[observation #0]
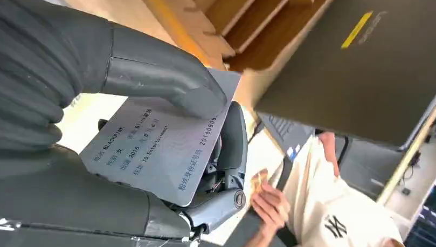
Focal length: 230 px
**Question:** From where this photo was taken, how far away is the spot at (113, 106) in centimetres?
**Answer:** 27.9 centimetres

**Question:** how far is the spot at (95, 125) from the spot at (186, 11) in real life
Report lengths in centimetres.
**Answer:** 16.7 centimetres

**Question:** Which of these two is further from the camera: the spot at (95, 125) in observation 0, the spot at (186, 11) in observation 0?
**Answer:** the spot at (95, 125) in observation 0

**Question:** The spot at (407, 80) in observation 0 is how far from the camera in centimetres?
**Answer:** 24.9 centimetres

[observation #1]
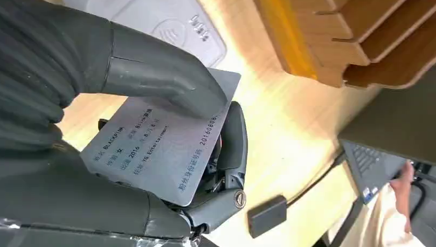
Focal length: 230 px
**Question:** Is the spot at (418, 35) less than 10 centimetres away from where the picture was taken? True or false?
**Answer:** false

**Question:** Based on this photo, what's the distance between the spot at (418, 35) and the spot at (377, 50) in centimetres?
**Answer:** 5.2 centimetres

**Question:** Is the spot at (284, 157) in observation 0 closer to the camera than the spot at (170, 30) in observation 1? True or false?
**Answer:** false

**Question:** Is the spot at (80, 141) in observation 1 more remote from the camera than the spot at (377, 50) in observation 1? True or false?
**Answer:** true

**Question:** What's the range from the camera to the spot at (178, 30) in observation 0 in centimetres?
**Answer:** 26.1 centimetres

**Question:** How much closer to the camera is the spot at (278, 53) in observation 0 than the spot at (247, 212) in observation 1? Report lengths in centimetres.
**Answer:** 14.2 centimetres

